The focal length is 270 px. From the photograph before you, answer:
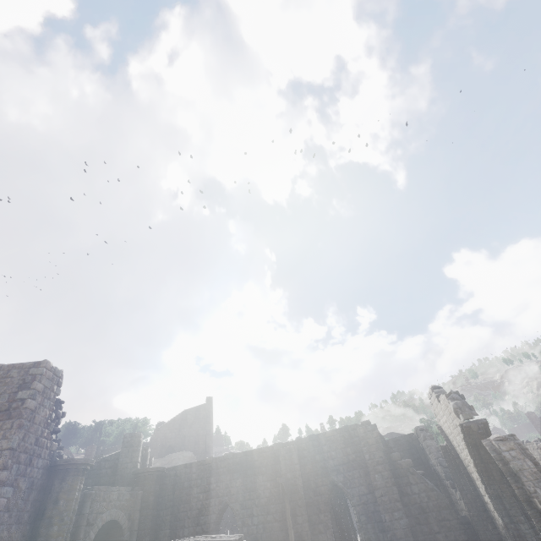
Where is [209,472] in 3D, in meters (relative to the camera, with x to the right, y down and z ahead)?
(-4.49, 14.83, 19.81)

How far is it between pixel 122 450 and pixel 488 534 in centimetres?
2335

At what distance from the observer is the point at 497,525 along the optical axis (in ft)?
36.2

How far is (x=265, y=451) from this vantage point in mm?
19344

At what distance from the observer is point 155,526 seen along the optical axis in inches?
733

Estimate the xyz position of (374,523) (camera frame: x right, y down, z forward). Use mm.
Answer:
(5916, 14463, 15453)

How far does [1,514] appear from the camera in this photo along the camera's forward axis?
11406mm

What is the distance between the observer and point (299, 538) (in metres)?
15.9

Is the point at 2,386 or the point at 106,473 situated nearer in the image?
the point at 2,386

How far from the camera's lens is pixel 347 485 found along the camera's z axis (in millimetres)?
16812

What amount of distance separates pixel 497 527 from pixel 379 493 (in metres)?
6.18

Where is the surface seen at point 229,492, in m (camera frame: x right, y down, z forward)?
(-2.82, 15.27, 18.61)

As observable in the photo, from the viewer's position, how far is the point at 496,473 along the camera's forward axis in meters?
10.1

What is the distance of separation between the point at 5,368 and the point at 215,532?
1607cm

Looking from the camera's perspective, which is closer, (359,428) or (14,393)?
(14,393)

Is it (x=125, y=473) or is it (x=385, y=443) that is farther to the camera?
(x=125, y=473)

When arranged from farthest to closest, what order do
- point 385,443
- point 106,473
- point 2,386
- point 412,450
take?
point 412,450
point 106,473
point 385,443
point 2,386

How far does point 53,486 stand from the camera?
1400 cm

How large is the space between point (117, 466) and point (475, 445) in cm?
2302

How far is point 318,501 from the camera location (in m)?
16.8

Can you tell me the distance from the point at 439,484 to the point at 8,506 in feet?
88.8

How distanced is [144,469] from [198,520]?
5.11m

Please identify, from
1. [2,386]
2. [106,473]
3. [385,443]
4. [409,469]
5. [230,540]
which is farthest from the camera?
[106,473]
